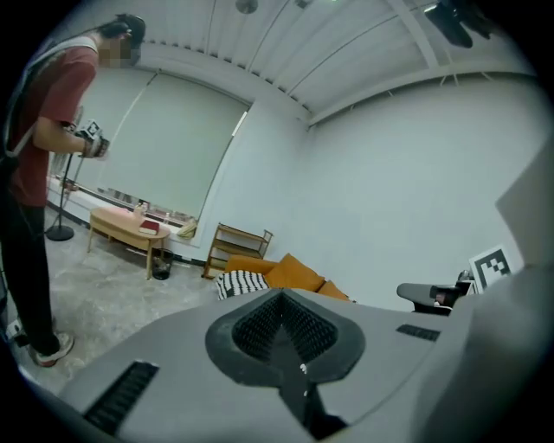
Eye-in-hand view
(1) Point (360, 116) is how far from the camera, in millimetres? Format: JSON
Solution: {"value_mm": 1208}
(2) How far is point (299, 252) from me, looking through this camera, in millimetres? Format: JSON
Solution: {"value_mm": 1456}
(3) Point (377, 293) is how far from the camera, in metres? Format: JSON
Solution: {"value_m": 0.677}
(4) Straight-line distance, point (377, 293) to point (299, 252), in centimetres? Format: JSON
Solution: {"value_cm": 89.1}
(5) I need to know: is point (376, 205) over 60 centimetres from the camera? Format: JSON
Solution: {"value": true}
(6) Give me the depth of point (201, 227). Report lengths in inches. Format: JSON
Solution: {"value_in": 64.7}
